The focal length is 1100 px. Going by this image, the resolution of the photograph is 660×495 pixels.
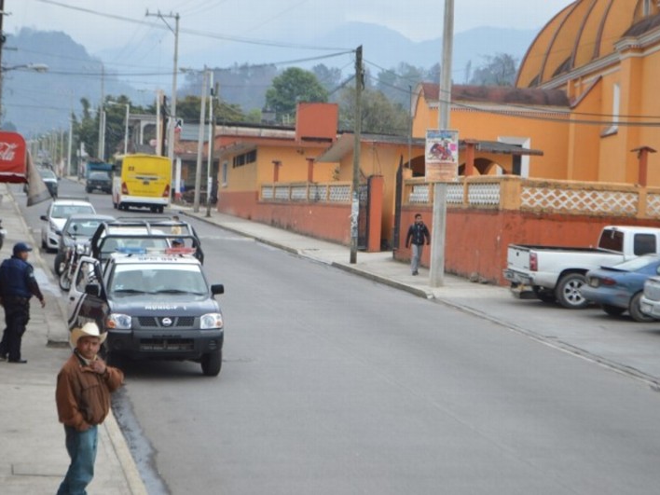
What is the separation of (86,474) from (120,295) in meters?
7.44

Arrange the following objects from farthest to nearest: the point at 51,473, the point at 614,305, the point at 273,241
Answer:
the point at 273,241, the point at 614,305, the point at 51,473

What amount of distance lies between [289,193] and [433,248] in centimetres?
2382

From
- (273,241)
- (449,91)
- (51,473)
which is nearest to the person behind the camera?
(51,473)

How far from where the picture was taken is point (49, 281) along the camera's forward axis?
27.6 m

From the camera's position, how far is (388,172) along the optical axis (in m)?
43.5

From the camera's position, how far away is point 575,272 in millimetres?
25596

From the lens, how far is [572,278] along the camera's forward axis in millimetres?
25612

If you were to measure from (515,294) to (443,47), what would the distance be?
6.86 meters

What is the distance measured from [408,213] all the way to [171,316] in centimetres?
2361

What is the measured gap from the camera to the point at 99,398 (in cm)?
828

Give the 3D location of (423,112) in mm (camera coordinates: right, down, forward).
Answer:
(4765, -6875, 55855)

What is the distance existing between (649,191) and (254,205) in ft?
106

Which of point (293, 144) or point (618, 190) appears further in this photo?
point (293, 144)

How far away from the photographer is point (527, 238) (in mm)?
29640

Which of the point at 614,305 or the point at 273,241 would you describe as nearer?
the point at 614,305

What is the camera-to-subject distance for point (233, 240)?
44.9 metres

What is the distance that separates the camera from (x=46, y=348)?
57.3 ft

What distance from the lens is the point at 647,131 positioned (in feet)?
155

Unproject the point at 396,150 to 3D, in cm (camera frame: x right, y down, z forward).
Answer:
(266, -387, 4377)

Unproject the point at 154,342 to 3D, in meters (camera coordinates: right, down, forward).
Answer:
(-2.36, 1.28, 14.75)

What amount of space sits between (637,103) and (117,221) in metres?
31.8

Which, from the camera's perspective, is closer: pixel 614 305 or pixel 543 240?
pixel 614 305
